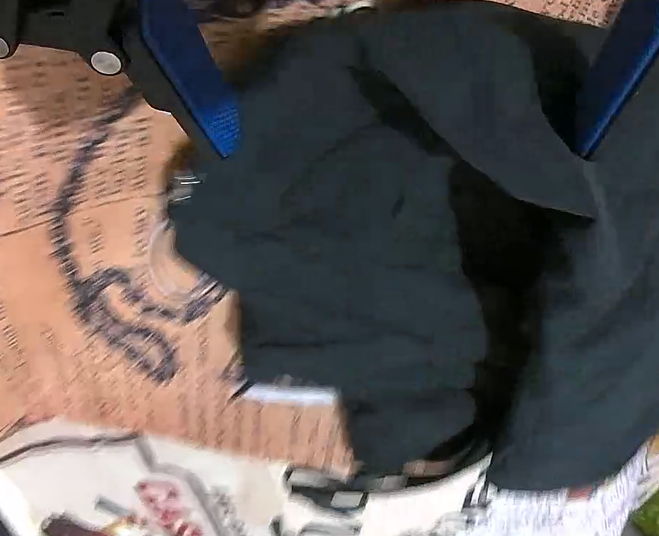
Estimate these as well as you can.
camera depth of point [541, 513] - 39.1 centimetres
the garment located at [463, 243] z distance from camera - 19.0 centimetres
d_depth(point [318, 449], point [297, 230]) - 6.7 centimetres
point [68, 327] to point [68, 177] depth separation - 5.2 centimetres
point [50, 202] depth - 14.2 centimetres
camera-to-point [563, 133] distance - 10.5 centimetres
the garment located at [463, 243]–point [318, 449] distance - 14.4 centimetres
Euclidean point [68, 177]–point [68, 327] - 8.8 centimetres
